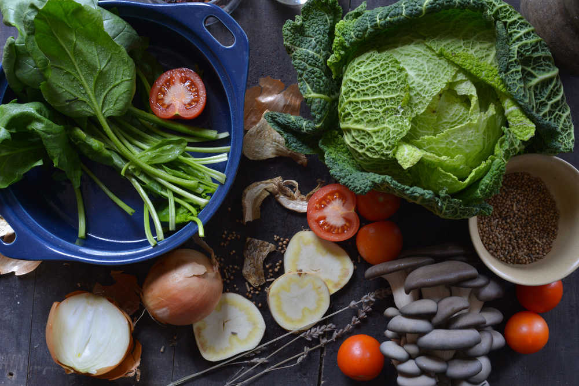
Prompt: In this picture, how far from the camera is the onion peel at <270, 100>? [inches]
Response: ~21.7 in.

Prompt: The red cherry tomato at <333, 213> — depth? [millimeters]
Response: ~535 mm.

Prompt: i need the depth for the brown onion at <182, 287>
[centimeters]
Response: ~50.9 cm.

